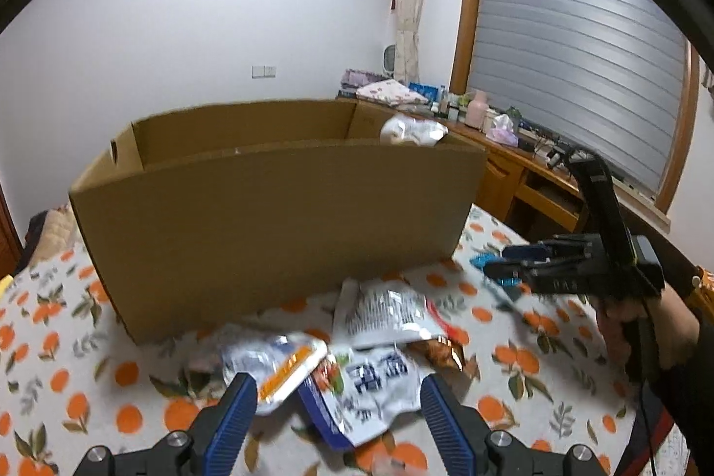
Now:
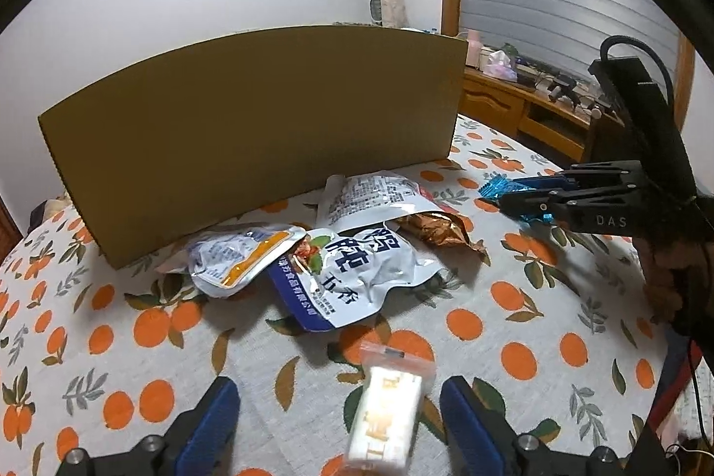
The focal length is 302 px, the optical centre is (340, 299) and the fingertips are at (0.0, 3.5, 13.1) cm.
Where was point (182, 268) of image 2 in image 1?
[211, 366]
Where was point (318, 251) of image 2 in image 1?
[339, 371]
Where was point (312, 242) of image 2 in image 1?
[334, 360]
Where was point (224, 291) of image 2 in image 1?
[260, 408]
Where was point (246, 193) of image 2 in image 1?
[269, 293]
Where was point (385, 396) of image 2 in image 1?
out of view
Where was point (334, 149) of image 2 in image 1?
[354, 257]
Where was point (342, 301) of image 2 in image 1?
[358, 420]
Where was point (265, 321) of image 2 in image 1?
[291, 428]
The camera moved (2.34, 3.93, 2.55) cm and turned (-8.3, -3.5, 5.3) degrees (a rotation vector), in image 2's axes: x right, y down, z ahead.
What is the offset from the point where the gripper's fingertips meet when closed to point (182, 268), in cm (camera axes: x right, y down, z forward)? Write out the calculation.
Match in image 1: (211, 366)
Lens distortion: too large to triangulate
Depth ≈ 15.1 cm
Right of the camera ≈ -8.8 cm
Down from the camera ≈ -1.7 cm
Offset = (right, down, depth) − fingertips = (-8.8, -1.7, 15.1) − (0.0, 3.5, 13.1) = (-8.8, -5.2, 2.0) cm
Between the fingers? no
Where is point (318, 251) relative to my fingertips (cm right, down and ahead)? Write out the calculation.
Match in image 1: (339, 371)
Lens distortion: small
Corrected for the turn = (339, 371) rotated by (8.3, 3.5, -5.3) degrees = (362, 325)
Shift in y = 325 − 251 = 74 px
Pixels from centre = 325 − 299 = 26 px
Depth = (focal length × move down − pixels from centre × move ahead) / shift = (302 × 3.93 − 26 × 2.55) / 74 = (1186.86 − 66.3) / 74 = 1120.56 / 74 = 15.1 cm
Right of the camera = (x − centre x) × depth / focal length = (318 − 340) × 15.1 / 302 = -1.1 cm
Down from the camera = (y − centre y) × depth / focal length = (251 − 299) × 15.1 / 302 = -2.4 cm
Offset = (right, down, depth) − fingertips = (-1.1, -2.4, 15.1) − (0.0, 3.5, 13.1) = (-1.1, -5.9, 2.0) cm
Between the fingers? no
